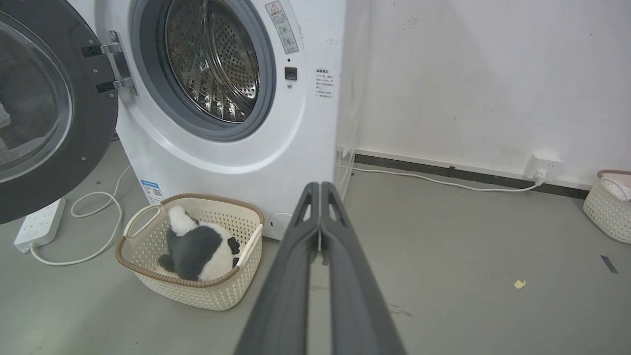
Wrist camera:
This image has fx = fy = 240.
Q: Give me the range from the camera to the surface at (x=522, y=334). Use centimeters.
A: The surface at (x=522, y=334) sits about 51.5 centimeters away.
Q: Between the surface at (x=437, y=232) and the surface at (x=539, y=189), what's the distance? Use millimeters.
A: 536 millimeters
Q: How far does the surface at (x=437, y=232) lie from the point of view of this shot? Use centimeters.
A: 76.7 centimeters, roughly.
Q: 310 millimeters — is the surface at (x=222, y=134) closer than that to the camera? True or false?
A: False
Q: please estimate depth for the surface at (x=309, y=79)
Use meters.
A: It's roughly 0.419 meters from the lens.
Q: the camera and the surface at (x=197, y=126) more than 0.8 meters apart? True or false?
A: False
